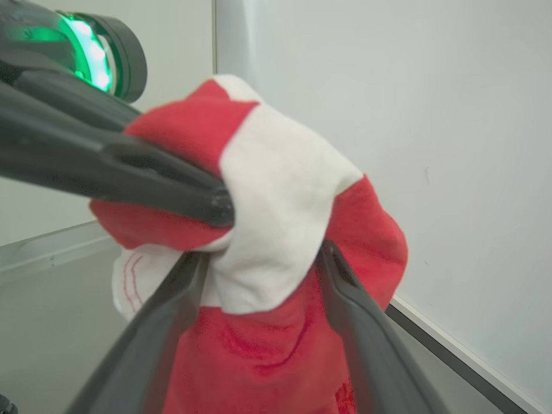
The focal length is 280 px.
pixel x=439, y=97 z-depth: 16.2 inches
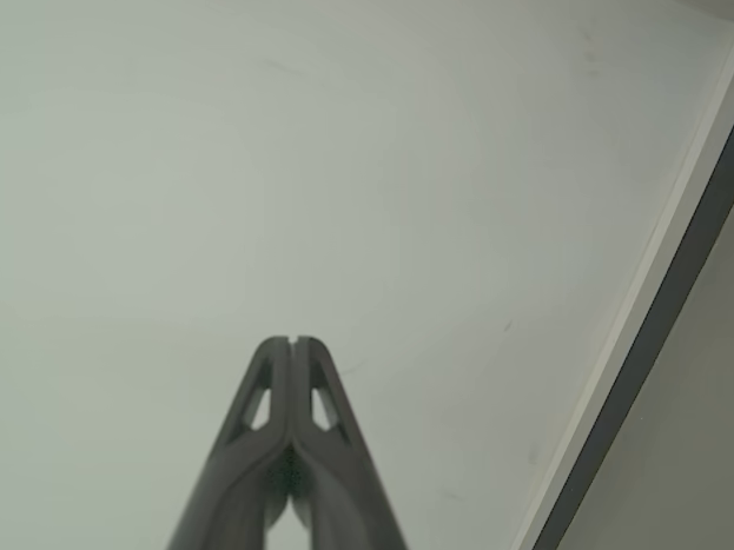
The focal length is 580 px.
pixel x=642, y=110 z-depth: 22.9 inches
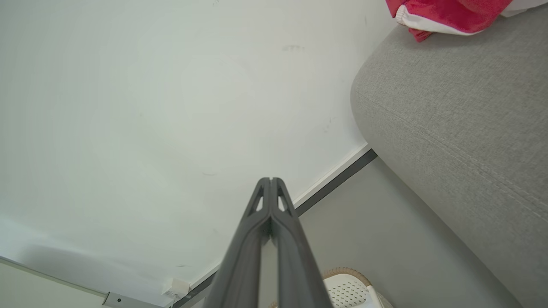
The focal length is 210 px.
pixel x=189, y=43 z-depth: 18.3 inches
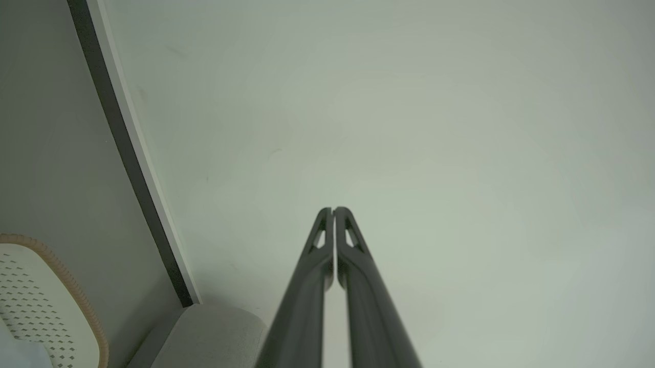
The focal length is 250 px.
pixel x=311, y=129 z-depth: 22.0 inches
